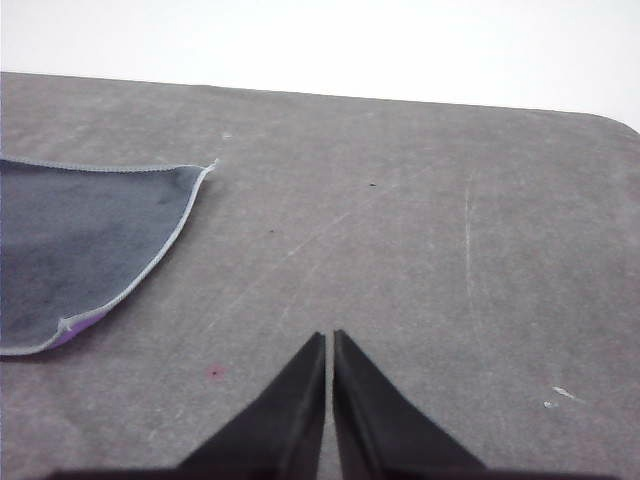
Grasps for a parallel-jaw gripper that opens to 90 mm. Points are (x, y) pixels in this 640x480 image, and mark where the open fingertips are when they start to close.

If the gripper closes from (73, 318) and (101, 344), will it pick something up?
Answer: Yes

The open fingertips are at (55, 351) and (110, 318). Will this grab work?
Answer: No

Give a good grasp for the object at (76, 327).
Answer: [[56, 315], [109, 354]]

